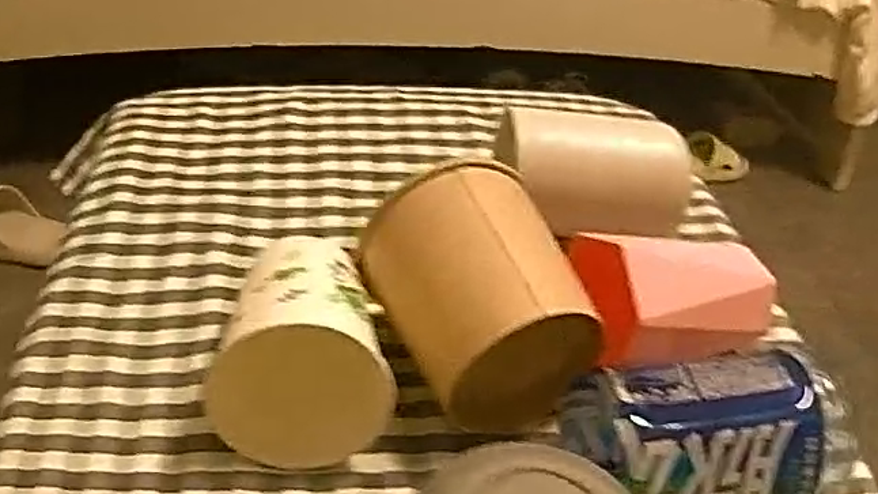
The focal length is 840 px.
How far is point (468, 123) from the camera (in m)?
0.549
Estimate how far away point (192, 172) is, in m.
0.498
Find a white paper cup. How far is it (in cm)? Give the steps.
Location: (305, 369)
Opposite edges: (227, 323), (397, 396)
Apparent size = √((397 − 227)² + (396 − 323)²) = 185 px
Actual size ≈ 6.9 cm
Depth = focal length × actual size ÷ apparent size = 840 × 6.9 ÷ 185 = 31.3 cm
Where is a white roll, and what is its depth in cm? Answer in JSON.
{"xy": [597, 172], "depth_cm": 40.9}
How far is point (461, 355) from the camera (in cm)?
31.1
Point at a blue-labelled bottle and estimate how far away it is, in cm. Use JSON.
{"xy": [706, 457], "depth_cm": 26.9}
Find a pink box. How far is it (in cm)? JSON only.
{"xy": [678, 301], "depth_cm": 33.6}
